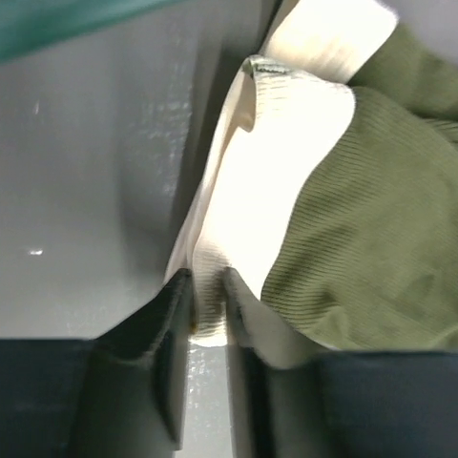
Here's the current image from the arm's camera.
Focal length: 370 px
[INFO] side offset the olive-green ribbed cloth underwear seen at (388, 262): Right 0.094 meters.
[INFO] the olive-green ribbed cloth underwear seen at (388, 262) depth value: 0.191 meters.
